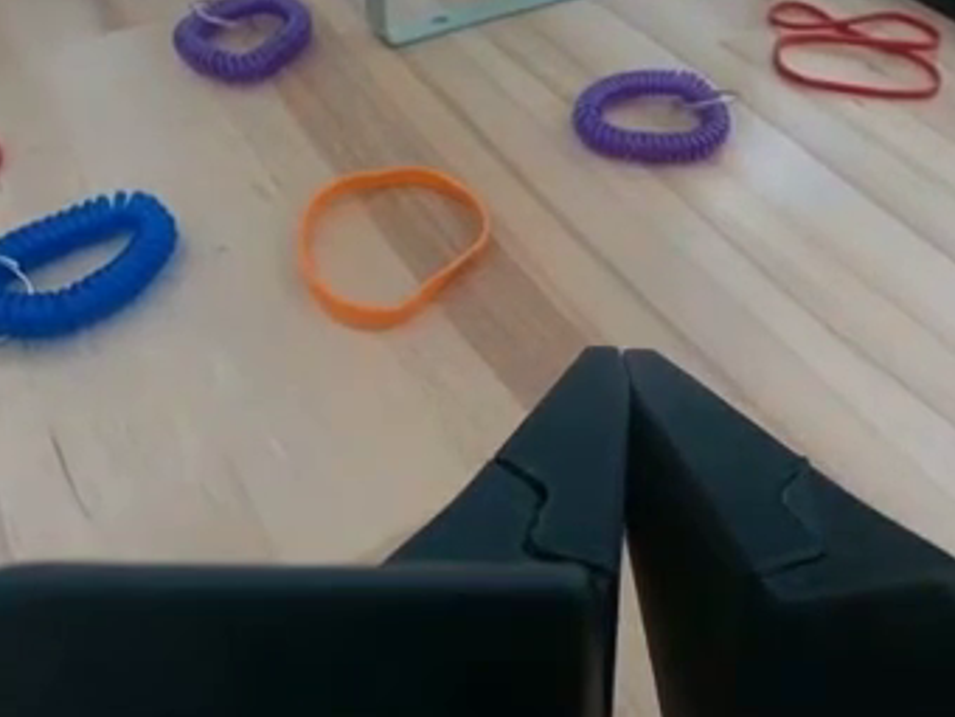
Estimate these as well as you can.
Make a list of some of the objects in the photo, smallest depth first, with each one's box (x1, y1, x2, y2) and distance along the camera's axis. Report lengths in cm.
1. orange rubber band: [298, 166, 492, 329]; 24.2 cm
2. purple coiled wristband: [573, 70, 730, 163]; 32.2 cm
3. red rubber band: [767, 0, 941, 101]; 38.5 cm

